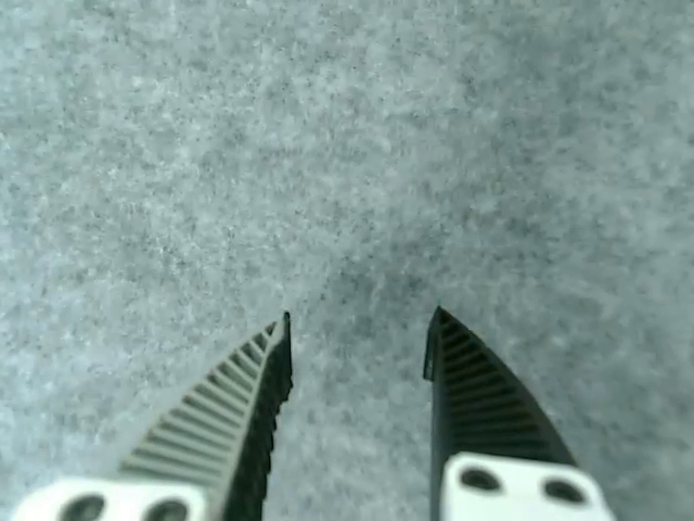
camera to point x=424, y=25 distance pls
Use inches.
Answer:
Roughly 5.7 in.
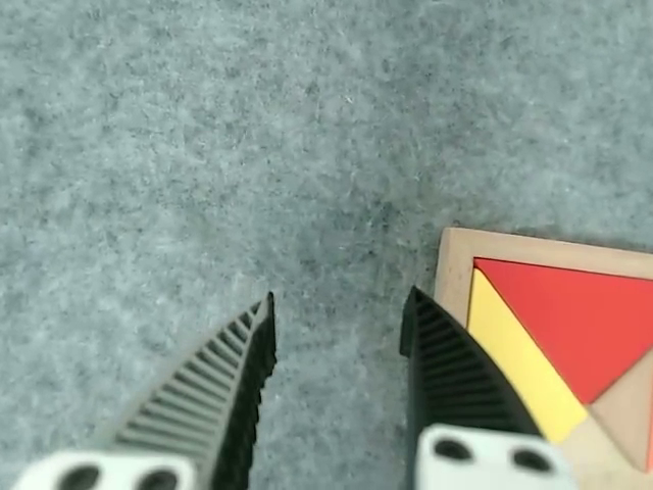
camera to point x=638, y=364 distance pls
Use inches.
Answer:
Roughly 6.4 in.
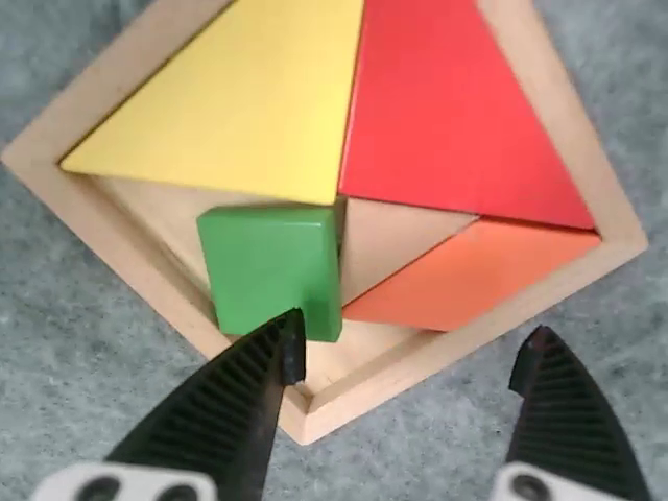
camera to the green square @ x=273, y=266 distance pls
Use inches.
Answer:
Roughly 5.0 in.
